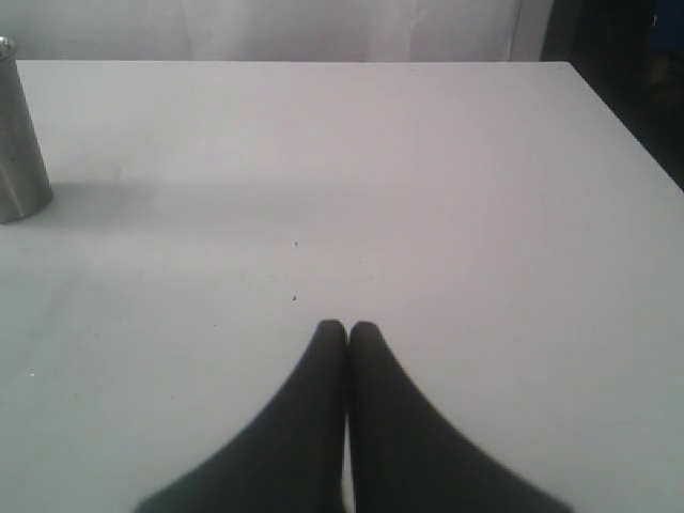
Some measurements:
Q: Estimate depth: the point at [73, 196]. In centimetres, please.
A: 44.6 centimetres
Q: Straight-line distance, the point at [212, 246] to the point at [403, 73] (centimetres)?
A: 39.7 centimetres
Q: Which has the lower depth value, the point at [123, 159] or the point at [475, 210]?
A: The point at [475, 210]
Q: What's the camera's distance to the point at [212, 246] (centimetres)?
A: 38.9 centimetres
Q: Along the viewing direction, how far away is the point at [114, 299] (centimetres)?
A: 34.5 centimetres
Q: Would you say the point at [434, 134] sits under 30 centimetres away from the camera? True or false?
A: False
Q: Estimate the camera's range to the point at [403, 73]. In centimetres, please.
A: 67.4 centimetres
